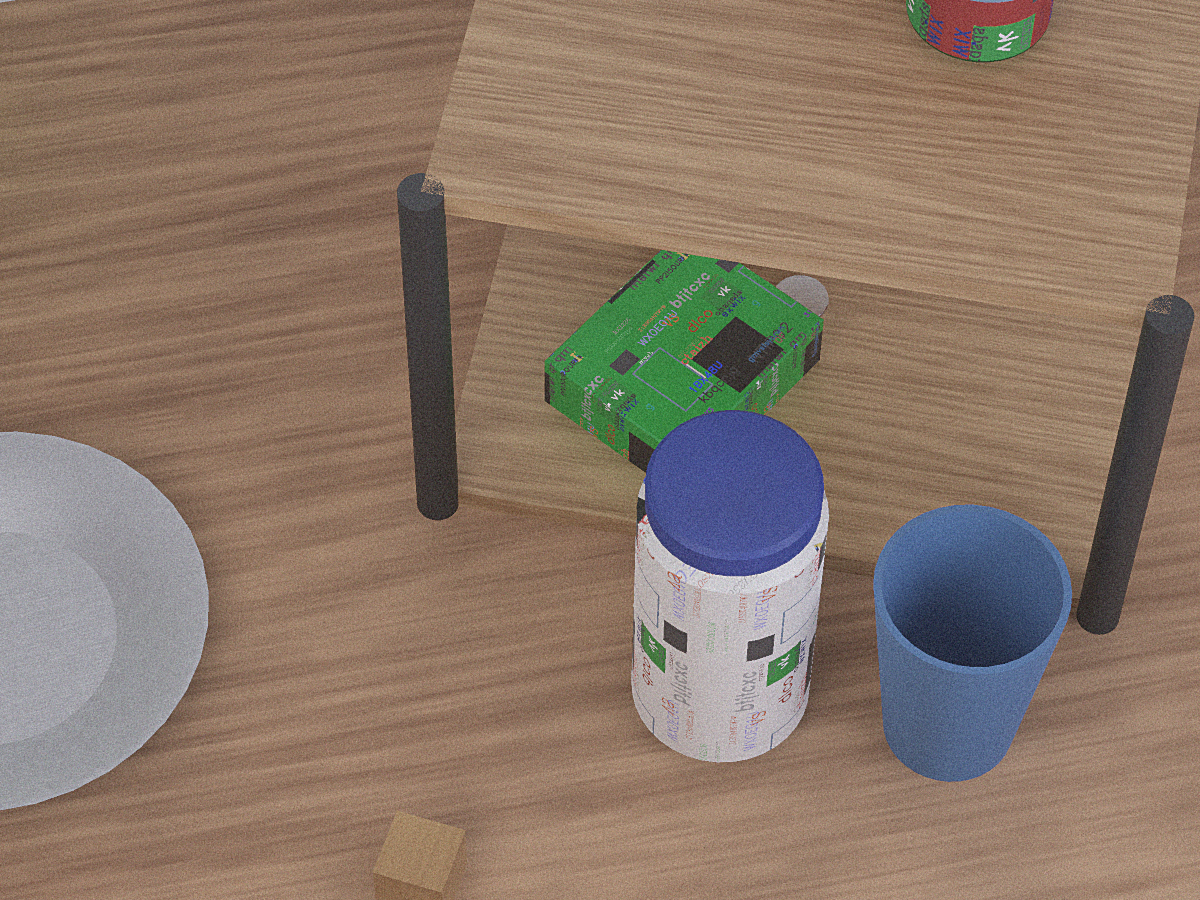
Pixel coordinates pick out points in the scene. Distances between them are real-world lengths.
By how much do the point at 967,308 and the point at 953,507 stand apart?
180 millimetres

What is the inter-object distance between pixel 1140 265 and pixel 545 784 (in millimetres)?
306

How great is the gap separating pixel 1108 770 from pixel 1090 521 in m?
0.106

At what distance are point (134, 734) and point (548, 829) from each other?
160 millimetres

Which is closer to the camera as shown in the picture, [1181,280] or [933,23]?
[933,23]

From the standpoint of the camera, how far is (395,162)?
154.1 centimetres

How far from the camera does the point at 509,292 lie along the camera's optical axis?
1.491 meters

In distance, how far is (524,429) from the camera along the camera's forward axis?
4.771 ft

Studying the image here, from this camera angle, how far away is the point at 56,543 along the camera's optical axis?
143.1 cm

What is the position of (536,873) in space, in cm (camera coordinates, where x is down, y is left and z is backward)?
(15.9, 2.4, -135.7)

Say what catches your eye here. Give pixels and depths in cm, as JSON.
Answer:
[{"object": "cup", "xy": [969, 617], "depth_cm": 137.6}, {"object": "jar", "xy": [727, 584], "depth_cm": 127.3}]

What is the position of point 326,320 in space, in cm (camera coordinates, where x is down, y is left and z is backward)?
(-5.3, 11.3, -149.6)

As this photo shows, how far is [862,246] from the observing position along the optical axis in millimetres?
1265

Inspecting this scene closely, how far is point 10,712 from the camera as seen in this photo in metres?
1.389

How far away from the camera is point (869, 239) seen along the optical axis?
1267mm

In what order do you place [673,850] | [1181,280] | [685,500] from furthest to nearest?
[1181,280], [673,850], [685,500]

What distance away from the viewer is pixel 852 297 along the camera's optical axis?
1491mm

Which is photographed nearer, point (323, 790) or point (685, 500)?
point (685, 500)
